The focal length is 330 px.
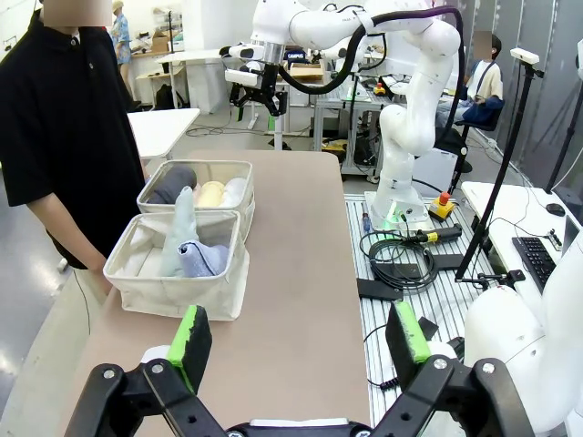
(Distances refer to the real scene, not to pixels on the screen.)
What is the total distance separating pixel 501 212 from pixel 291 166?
2.784 feet

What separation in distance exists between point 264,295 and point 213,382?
0.235 m

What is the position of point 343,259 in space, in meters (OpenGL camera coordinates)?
(0.135, -0.092, -0.828)

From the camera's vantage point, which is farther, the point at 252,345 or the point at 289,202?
the point at 289,202

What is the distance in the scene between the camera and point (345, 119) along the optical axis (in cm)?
302.5

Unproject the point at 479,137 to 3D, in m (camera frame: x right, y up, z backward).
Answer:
(2.421, 1.089, -3.661)

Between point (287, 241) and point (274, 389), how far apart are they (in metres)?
0.406

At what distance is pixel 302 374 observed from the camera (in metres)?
0.583

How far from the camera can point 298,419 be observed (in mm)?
513

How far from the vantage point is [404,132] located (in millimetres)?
945

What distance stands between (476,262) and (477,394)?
1.091 metres

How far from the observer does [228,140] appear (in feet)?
11.381

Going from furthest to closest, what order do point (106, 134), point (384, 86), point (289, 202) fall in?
1. point (384, 86)
2. point (289, 202)
3. point (106, 134)

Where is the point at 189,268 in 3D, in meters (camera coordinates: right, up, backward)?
(-0.185, -0.083, -0.582)

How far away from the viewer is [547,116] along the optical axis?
7.924ft

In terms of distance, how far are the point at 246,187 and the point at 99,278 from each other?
1.617 ft

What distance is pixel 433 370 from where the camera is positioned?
9.2 centimetres

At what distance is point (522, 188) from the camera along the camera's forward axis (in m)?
1.277

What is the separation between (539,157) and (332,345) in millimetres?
3280

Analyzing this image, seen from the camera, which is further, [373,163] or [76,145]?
[373,163]

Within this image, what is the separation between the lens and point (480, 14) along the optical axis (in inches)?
122.69

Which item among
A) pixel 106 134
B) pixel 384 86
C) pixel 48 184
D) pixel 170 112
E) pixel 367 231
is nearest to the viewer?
pixel 48 184
